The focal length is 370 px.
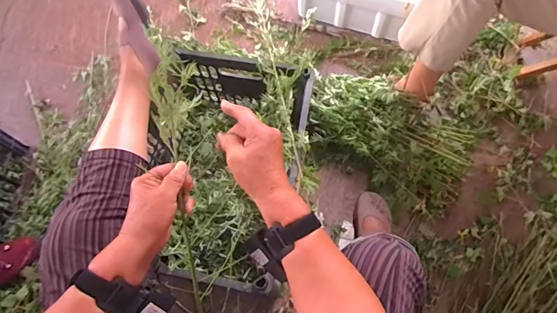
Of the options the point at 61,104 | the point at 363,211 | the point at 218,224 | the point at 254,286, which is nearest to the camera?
the point at 254,286

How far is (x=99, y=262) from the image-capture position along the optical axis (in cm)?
42.1

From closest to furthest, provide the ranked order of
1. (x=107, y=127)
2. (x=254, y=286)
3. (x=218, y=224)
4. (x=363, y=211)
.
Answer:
(x=254, y=286), (x=107, y=127), (x=218, y=224), (x=363, y=211)

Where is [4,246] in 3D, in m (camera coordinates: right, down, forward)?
(-0.687, 0.225, 0.936)

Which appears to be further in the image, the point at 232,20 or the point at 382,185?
the point at 232,20

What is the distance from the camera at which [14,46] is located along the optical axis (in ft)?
4.245

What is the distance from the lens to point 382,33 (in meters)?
1.158

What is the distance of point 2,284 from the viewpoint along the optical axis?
93.4 cm

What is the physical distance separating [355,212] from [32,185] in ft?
2.968

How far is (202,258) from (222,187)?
16.5cm

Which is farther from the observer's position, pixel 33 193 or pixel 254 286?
pixel 33 193

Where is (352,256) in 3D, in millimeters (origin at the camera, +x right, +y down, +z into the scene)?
(96, 130, 484)

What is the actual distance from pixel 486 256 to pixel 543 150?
36.2 centimetres

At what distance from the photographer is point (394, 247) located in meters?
0.491

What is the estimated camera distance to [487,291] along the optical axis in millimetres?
847

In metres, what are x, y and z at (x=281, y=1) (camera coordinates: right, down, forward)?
(0.010, -0.524, 1.262)

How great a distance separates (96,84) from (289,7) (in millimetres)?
674

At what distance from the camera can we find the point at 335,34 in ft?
3.895

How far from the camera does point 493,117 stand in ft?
3.445

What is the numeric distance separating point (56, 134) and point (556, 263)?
4.448ft

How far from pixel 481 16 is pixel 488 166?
43.2 centimetres

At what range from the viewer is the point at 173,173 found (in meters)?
0.466

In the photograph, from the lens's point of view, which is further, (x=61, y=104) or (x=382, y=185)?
(x=61, y=104)
